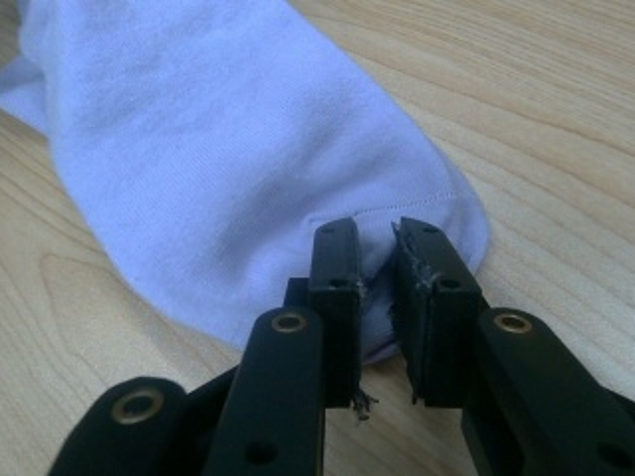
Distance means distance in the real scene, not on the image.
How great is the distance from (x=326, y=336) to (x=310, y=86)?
6.1 cm

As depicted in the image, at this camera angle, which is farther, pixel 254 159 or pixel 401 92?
pixel 401 92

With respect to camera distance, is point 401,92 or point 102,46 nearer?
point 102,46

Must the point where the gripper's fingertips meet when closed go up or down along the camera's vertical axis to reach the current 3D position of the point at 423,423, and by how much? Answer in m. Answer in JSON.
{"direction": "down", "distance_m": 0.037}

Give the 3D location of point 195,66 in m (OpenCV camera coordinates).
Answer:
(-0.030, -0.042, 0.107)

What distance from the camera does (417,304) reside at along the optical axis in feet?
0.24

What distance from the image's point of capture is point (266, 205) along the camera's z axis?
9.6cm

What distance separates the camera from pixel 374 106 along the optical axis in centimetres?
10.1

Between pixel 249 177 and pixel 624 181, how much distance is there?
103 mm

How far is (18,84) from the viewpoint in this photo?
0.493 feet

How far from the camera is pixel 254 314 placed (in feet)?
0.32

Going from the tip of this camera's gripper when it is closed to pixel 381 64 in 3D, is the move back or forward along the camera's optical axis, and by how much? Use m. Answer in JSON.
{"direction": "forward", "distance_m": 0.034}

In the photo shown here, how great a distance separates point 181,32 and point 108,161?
39 mm

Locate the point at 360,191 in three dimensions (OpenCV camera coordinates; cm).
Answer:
(1.0, -1.1, 9.9)

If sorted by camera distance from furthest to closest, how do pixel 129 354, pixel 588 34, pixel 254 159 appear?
pixel 588 34, pixel 129 354, pixel 254 159

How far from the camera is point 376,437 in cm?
10.0

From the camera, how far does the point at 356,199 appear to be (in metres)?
0.10

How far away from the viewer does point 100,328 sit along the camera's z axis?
0.12m

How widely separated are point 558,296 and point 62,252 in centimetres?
14.3

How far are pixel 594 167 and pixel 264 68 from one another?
0.10 meters

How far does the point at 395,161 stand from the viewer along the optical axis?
0.10 m

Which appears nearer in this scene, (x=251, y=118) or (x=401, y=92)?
(x=251, y=118)

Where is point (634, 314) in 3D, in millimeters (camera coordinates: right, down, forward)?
(78, 19, 102)

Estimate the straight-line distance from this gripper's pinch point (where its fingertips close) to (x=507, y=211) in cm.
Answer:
4.3

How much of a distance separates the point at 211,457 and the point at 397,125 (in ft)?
0.26

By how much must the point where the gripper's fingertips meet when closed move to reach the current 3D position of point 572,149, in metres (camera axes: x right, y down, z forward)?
(0.062, -0.032, 0.011)

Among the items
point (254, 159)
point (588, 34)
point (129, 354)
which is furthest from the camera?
point (588, 34)
